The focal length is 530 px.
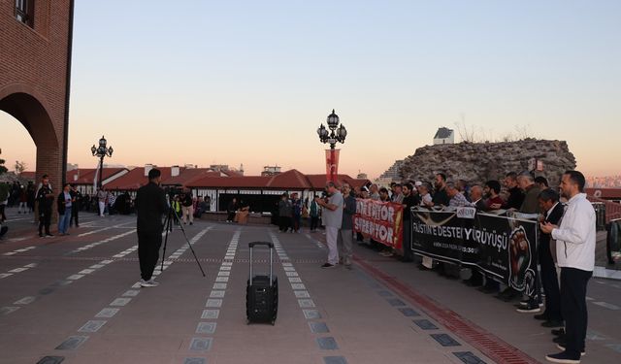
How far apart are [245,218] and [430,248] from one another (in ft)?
73.7

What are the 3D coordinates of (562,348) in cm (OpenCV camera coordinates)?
(267, 177, 568)

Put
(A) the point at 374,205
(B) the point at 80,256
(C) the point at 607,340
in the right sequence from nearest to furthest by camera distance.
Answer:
(C) the point at 607,340
(B) the point at 80,256
(A) the point at 374,205

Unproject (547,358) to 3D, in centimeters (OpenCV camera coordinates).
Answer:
(236, 176, 533)

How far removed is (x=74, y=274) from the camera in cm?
1027

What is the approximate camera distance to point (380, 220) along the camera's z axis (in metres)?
15.0

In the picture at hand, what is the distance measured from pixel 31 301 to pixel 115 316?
5.69 feet

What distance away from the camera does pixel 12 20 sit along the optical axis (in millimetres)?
16250

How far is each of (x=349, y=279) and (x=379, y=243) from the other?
5.94 m

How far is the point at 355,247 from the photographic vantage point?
17.1 metres

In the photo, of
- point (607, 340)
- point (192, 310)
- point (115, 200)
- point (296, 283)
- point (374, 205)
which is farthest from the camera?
point (115, 200)

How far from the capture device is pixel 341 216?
39.2 ft

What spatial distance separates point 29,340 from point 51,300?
224cm

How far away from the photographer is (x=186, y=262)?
12461 millimetres

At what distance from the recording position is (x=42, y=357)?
511 cm

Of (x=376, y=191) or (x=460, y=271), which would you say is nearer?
(x=460, y=271)

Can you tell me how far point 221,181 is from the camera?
57.2 metres

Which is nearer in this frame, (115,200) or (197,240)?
(197,240)

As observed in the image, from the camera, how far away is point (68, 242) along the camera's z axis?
53.3ft

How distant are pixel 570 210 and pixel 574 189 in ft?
0.75

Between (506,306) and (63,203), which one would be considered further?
(63,203)

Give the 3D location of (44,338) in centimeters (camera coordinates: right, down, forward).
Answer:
(-288, 169, 578)

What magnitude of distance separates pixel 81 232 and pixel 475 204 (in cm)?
1563
